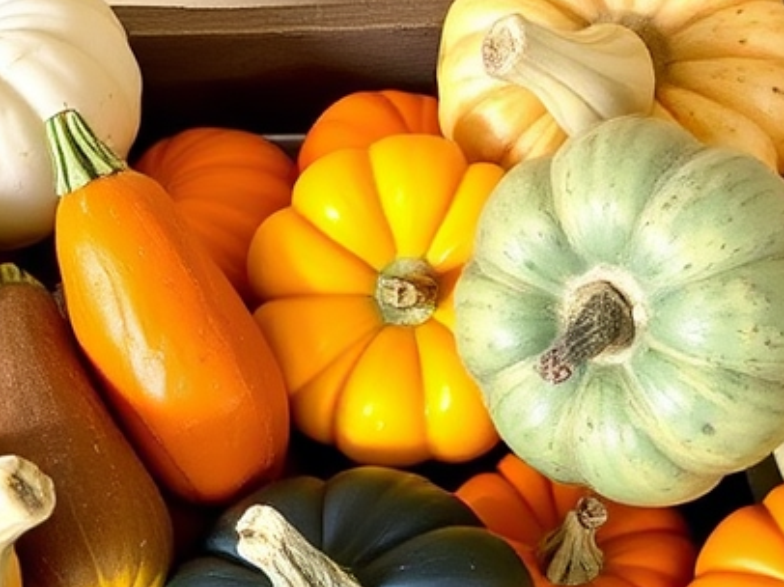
1. What's the range from the camera to the spot at pixel column 194, row 419? Give it in cm. Roughly is fine. Write numbers in words.
eighty-four centimetres
2. Camera distance of the pale green pumpkin @ column 642, row 311? Give it in cm. Roughly is fine. Write numbers in words.
seventy-eight centimetres
3. What's the difference between how far the spot at pixel column 182, row 89 is and how far the spot at pixel column 638, row 263 is from the camera? Give it in cm. Roughly is fine. Write numbers in words.
nineteen centimetres
4. Camera-to-spot at pixel column 346, row 578 range? Give it in cm. Roughly is fine. Write numbers in words.
seventy-eight centimetres
5. Between the pale green pumpkin @ column 642, row 311 and the spot at pixel column 346, row 578, how far is it? Give it in cm. Roughly is fine. Write numbers in words.
twelve centimetres
